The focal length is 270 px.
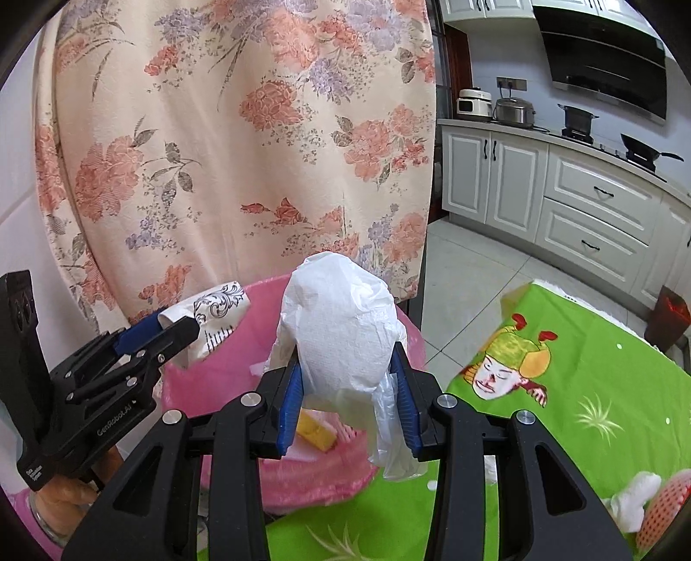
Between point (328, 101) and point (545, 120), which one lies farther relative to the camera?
point (545, 120)

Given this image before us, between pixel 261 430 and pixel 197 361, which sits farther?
pixel 197 361

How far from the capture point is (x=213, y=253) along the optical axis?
0.35 metres

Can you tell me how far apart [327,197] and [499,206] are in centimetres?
153.6

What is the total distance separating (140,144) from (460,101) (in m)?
1.92

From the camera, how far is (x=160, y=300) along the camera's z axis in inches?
11.46

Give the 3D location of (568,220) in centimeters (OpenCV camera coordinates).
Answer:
(125.5, -36.7, 108.8)

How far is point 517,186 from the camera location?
129.1 cm

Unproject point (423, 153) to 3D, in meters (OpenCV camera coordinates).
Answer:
(0.156, -0.271, 0.486)

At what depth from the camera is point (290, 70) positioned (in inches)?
9.90

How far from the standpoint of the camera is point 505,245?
1.59 m

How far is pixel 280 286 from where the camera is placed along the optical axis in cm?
32.0

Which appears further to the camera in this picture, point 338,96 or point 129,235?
point 338,96

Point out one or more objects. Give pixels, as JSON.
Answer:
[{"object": "orange foam net", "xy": [660, 513]}, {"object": "green cartoon-print tabletop", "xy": [596, 388]}]

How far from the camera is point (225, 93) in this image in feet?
0.83

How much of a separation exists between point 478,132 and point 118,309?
1.83 m

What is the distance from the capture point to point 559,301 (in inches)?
12.17

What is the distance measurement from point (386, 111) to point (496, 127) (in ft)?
4.31
